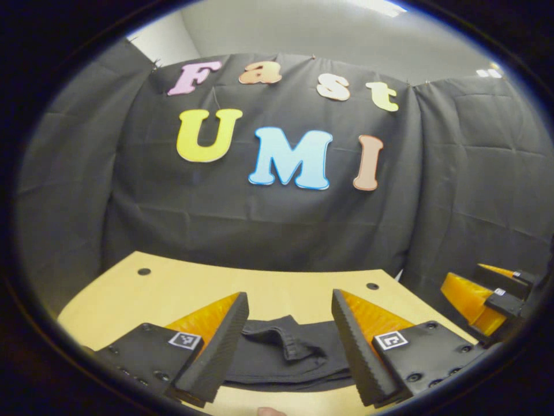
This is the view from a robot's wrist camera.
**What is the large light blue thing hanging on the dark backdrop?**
A letter M

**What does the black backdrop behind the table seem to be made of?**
Fabric

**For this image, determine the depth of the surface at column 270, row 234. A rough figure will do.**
93 centimeters

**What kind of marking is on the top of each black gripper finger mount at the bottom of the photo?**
A black and white square marker

